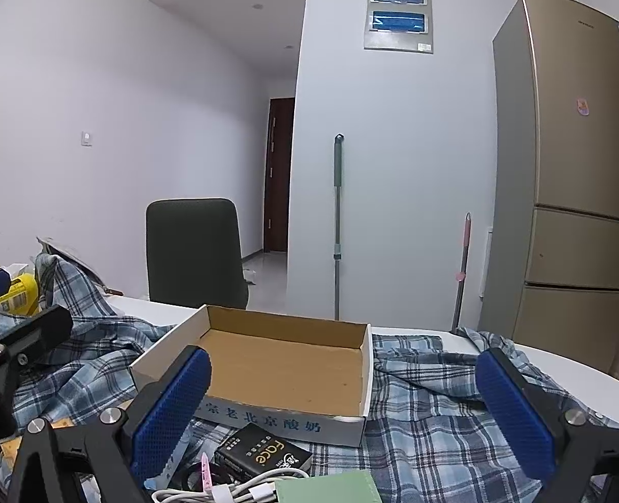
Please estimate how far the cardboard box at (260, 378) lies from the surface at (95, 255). approximately 188.0cm
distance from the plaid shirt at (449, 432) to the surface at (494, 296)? approximately 110.0cm
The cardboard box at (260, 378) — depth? approximately 33.9cm
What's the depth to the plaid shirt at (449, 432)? approximately 24.2cm
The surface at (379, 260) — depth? approximately 140.8cm
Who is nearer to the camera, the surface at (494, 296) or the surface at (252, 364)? the surface at (252, 364)
